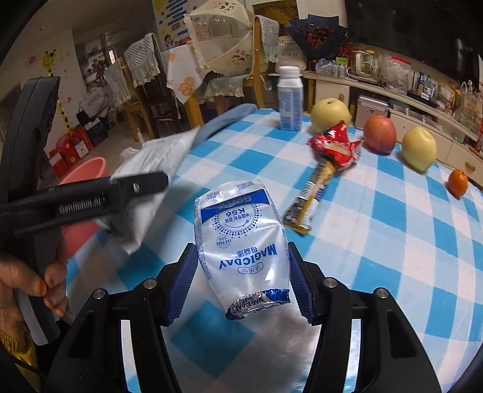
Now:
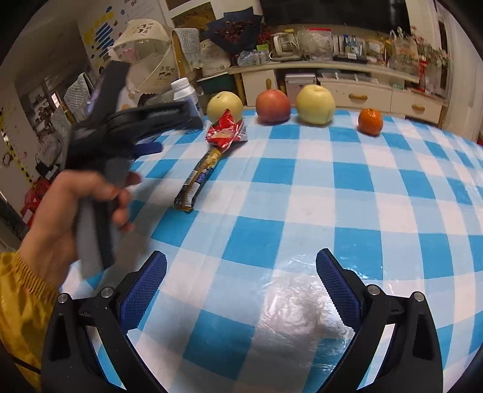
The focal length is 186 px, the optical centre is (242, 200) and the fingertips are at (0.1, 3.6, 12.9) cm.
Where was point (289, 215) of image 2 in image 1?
[405, 266]
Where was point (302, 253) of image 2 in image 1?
[410, 309]
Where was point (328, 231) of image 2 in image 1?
[429, 289]
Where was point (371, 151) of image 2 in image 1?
[456, 215]
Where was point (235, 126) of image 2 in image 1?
[351, 144]
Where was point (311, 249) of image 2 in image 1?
[417, 305]
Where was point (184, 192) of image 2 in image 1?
[300, 208]
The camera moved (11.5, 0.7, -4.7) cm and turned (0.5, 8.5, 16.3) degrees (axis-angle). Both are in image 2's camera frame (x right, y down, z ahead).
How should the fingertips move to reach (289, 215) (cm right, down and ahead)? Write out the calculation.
Same point in image 1: (405, 266)
Lens distortion: too large to triangulate
Depth by eye ~ 20.6 cm
Right of the camera = (x - centre x) * depth / focal length = (289 - 242) * 20.6 / 186 = 5.2 cm
Down from the camera = (y - centre y) * depth / focal length = (215 - 200) * 20.6 / 186 = 1.7 cm
Offset = (right, down, depth) - fingertips = (5.2, 1.7, 20.6) - (0.1, 3.6, 12.9) = (5.1, -1.9, 7.7) cm
Between the fingers? no
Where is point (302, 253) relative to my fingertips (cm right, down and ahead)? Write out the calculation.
Same point in image 1: (410, 309)
Lens distortion: too large to triangulate
Depth by eye ~ 17.1 cm
Right of the camera ~ 5.8 cm
Down from the camera ~ 5.3 cm
Offset = (right, down, depth) - fingertips = (5.8, 5.3, 17.1) - (0.1, 3.6, 12.9) = (5.7, 1.7, 4.2) cm
Between the fingers? no
